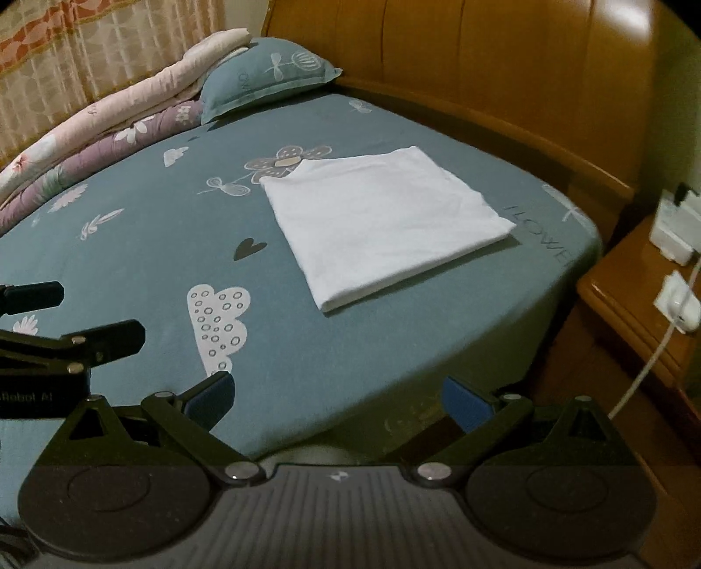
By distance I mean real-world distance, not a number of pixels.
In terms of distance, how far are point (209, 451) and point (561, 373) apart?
1.511 feet

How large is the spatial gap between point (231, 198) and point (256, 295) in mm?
237

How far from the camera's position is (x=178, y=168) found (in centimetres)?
62.6

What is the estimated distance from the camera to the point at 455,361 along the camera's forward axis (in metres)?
0.283

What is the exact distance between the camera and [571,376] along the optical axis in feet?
1.165

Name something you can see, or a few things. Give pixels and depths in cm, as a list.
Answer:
- matching pillow [267, 77]: 78.2 cm

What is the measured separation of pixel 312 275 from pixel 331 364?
0.093 meters

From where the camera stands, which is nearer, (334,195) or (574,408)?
(574,408)

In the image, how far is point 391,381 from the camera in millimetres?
262

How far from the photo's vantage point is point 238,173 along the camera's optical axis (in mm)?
550

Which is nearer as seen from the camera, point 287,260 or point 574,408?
point 574,408

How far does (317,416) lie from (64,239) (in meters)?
0.673

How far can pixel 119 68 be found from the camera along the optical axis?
4.935 ft

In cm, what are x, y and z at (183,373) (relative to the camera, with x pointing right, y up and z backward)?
(-14.4, -6.3, -27.8)

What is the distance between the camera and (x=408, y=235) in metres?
0.335

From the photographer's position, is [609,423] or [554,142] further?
[554,142]

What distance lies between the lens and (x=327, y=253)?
333 millimetres

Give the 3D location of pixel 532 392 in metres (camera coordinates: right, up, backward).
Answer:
(0.310, -0.139, -0.447)
